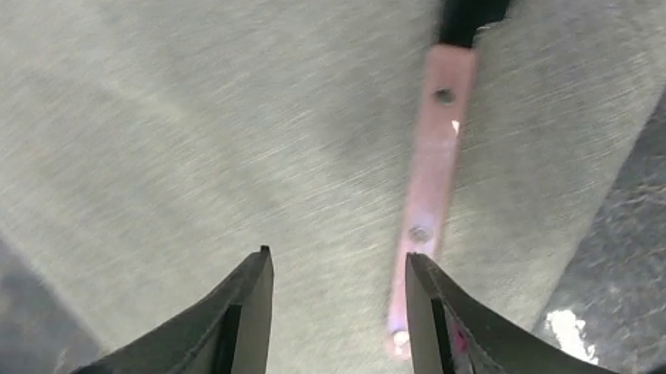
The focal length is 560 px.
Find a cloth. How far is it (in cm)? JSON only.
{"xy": [160, 46], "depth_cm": 17.2}
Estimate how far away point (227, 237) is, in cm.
21.0
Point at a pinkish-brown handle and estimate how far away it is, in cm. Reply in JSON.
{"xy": [451, 67], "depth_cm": 13.9}
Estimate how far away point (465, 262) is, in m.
0.173
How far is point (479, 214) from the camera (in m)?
0.162
